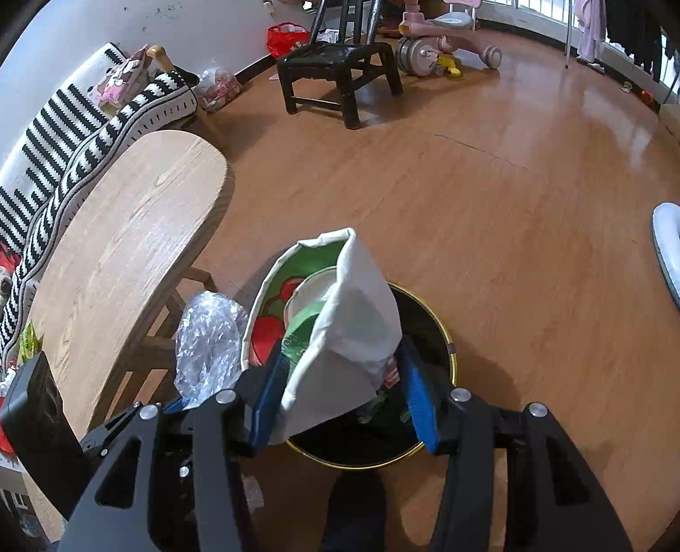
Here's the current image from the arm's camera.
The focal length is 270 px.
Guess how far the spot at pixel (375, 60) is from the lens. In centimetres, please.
around 85.7 cm

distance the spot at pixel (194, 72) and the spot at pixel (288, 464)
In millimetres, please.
around 2075 mm

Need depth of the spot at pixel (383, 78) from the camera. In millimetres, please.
around 1074 mm

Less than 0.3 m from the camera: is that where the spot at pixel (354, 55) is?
no

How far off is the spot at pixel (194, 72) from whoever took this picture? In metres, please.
around 1.192 m

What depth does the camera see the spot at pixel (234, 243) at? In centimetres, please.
around 79.1 cm

